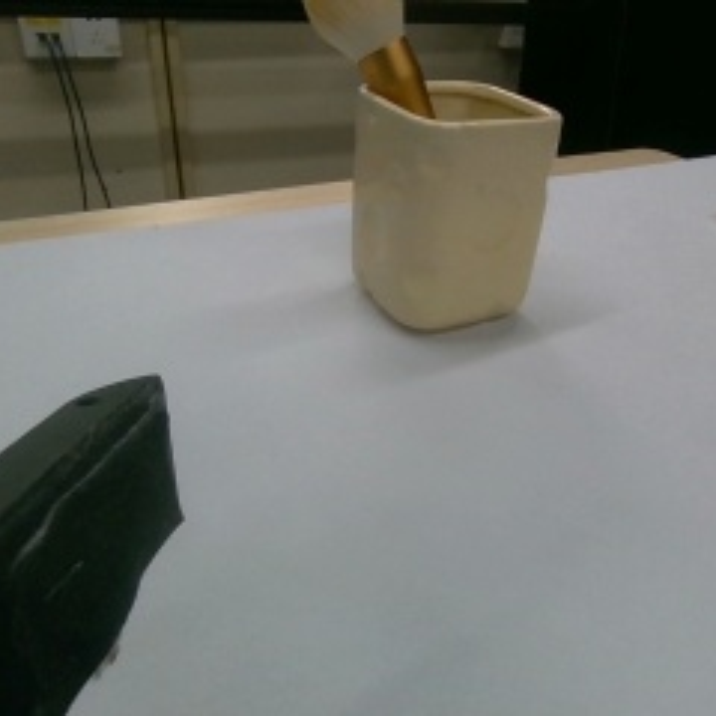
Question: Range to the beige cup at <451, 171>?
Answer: Around 28.4 centimetres

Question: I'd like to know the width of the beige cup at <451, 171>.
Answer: Around 9.7 centimetres

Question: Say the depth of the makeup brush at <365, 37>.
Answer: Around 29.4 centimetres

